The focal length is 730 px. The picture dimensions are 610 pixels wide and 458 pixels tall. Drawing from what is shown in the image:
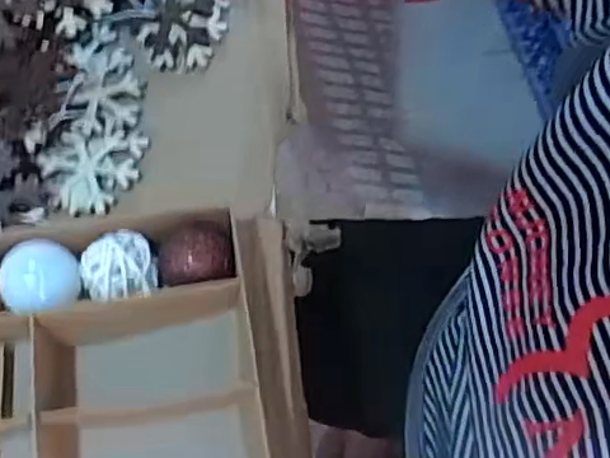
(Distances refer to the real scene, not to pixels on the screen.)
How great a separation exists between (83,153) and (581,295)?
27.6cm

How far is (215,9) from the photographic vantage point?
0.452 m

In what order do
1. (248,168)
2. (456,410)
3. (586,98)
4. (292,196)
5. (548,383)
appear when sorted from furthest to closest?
(292,196), (248,168), (456,410), (548,383), (586,98)

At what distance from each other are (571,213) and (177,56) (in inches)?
10.36

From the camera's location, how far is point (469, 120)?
1.225m

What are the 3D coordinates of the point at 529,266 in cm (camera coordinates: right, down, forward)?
(9.3, 1.6, 30.6)

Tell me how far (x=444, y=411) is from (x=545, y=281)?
0.142 metres

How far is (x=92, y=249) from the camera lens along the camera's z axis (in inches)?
14.17

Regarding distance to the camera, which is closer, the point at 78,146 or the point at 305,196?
the point at 78,146

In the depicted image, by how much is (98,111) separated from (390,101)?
91.6 centimetres

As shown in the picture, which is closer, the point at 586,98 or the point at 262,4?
the point at 586,98

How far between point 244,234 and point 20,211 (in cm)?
12.3

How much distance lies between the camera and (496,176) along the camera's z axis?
3.964 feet

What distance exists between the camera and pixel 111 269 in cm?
35.4

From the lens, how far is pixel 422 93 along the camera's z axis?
1.239 metres

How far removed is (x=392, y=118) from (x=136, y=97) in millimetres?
881

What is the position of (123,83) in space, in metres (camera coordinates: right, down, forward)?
(-0.108, -0.086, 0.431)

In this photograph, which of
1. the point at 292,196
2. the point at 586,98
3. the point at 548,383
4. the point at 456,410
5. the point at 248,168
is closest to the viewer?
the point at 586,98

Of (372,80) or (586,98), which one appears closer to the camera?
(586,98)

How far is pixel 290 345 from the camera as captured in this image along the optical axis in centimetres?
40.8

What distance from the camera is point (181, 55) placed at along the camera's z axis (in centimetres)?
44.7

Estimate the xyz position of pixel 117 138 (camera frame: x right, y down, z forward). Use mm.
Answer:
(-108, -52, 417)

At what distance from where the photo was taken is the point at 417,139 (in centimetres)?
125.2
